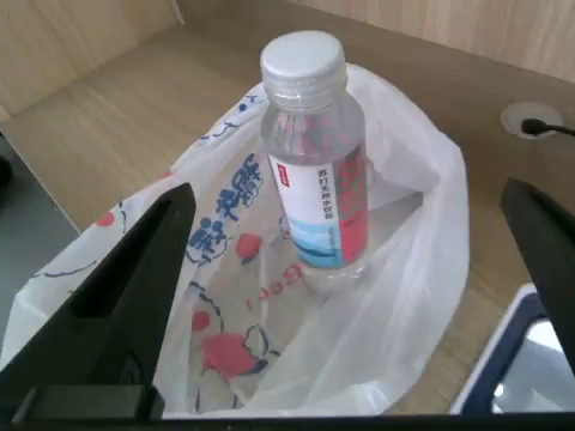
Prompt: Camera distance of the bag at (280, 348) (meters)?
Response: Roughly 0.300 m from the viewpoint.

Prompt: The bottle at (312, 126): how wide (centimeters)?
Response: Something like 5.3 cm.

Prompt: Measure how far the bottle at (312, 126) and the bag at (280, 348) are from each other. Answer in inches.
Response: My estimate is 7.1 in.

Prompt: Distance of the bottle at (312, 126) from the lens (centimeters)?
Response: Estimated at 19.9 cm.

